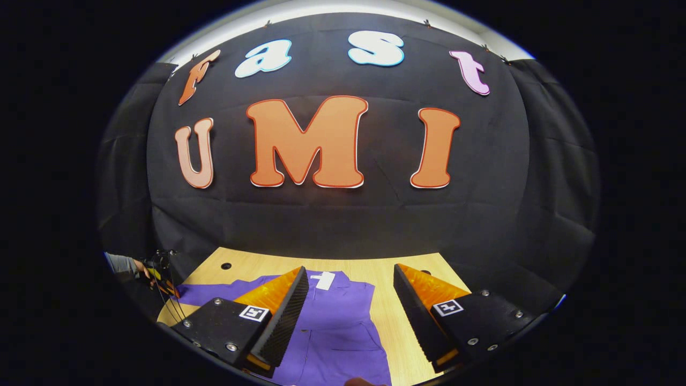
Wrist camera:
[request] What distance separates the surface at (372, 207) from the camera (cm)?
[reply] ~57.3cm
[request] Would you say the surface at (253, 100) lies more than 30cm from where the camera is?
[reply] yep
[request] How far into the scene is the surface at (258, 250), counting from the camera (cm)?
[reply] ~66.2cm
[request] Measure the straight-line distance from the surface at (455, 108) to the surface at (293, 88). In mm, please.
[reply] ~522mm
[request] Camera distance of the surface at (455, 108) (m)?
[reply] ~0.412m
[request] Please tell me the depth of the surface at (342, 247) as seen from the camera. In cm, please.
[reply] ~66.3cm
